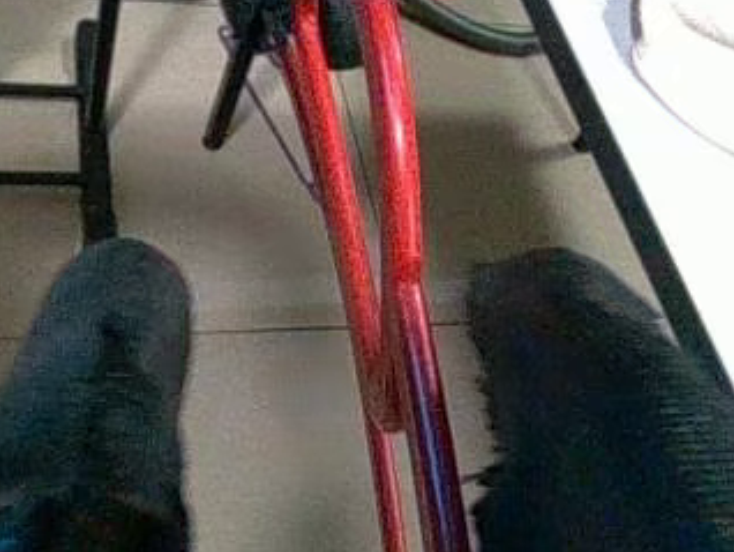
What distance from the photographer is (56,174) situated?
1.084m

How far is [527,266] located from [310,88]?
0.052 meters

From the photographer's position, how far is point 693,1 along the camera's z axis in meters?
0.442

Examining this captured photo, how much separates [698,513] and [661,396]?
0.010 meters

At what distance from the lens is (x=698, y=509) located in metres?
0.064

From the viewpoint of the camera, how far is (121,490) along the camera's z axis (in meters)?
0.063

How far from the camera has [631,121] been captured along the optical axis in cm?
41.0

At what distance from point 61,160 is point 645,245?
34.63 inches

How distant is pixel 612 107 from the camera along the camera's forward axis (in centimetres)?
41.3

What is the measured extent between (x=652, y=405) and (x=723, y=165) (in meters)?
0.366

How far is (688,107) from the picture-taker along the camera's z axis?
42.0 centimetres

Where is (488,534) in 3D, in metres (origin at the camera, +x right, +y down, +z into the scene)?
(0.010, 0.022, 0.083)

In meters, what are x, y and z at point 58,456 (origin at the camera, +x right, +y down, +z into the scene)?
(-0.021, 0.012, 0.063)

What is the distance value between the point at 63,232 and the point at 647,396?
1.044 m

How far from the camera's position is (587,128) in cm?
42.0

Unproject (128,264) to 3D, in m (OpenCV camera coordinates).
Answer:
(-0.023, -0.001, 0.087)

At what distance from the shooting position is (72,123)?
1142mm
